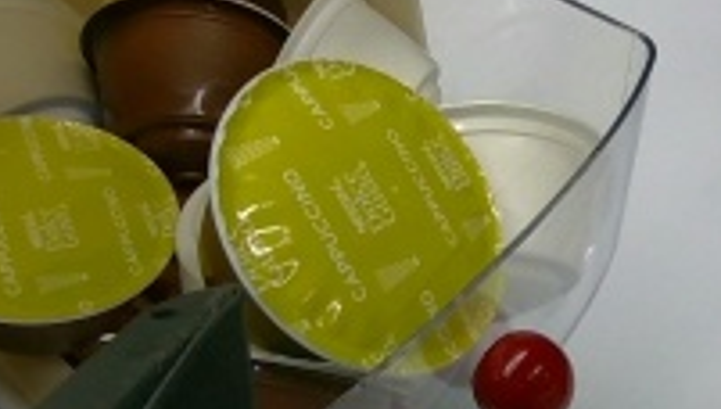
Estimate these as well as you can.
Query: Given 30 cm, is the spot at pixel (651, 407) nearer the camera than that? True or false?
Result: true
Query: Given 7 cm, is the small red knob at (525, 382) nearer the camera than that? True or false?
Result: false
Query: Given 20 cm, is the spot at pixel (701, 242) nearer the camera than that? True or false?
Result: false
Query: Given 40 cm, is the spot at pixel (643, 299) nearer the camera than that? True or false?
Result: true
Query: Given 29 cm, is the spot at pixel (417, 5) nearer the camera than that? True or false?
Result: true
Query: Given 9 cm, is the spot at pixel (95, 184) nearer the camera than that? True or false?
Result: false
